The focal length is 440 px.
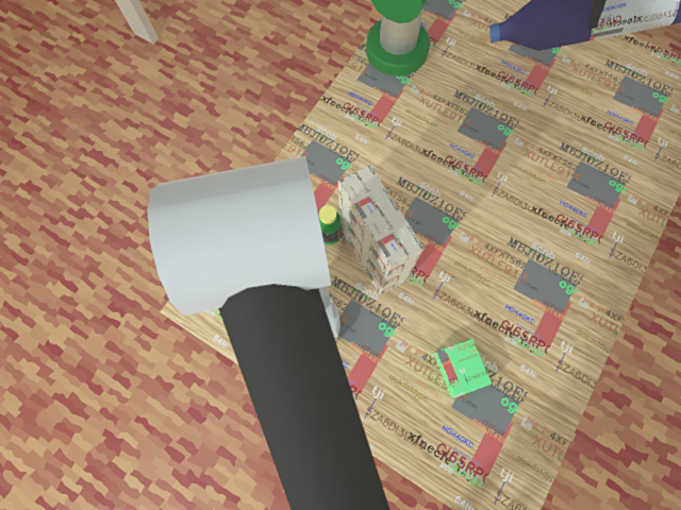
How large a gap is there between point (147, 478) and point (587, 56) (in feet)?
5.40

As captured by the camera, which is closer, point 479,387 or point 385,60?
point 479,387

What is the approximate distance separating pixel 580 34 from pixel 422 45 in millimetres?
345

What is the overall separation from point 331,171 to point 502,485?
2.168 ft

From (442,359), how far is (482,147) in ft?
1.51

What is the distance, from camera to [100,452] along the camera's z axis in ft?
4.48

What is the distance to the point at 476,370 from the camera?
77.6 cm

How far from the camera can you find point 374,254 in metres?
0.72

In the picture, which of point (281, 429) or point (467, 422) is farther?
point (467, 422)

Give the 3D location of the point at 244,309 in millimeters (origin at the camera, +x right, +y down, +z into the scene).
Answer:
(-69, 39, 318)

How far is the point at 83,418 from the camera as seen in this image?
4.582 ft

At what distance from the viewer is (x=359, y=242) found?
787mm

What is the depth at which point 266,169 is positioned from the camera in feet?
1.05

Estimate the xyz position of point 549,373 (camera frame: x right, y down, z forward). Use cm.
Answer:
(37.8, 21.5, 80.3)

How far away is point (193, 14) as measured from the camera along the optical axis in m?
1.88

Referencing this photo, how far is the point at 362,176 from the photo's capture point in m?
0.70

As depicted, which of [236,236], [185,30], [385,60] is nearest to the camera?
[236,236]

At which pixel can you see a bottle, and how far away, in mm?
(575, 18), 715 mm

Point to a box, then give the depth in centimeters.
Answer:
(462, 368), 77.7 centimeters
